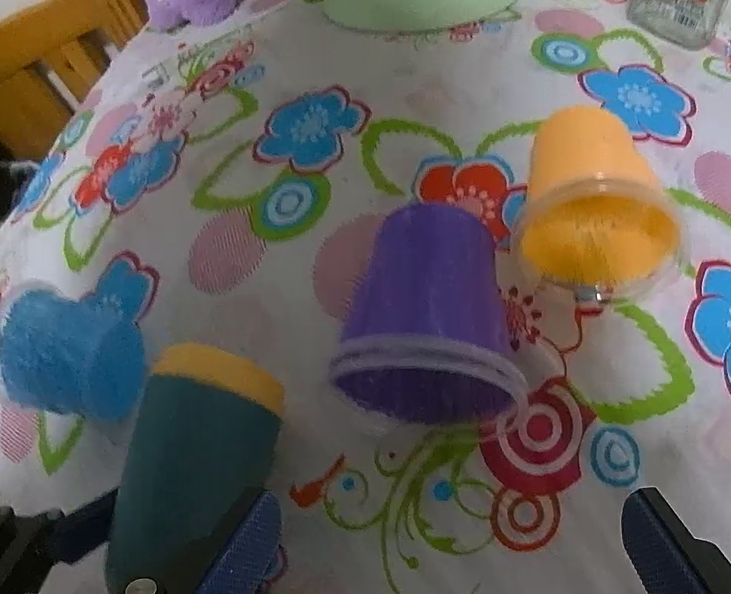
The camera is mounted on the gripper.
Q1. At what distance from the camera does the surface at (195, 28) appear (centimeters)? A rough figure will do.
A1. 43 cm

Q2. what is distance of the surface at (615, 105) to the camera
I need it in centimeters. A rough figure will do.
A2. 26 cm

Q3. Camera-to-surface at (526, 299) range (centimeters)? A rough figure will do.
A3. 21 cm

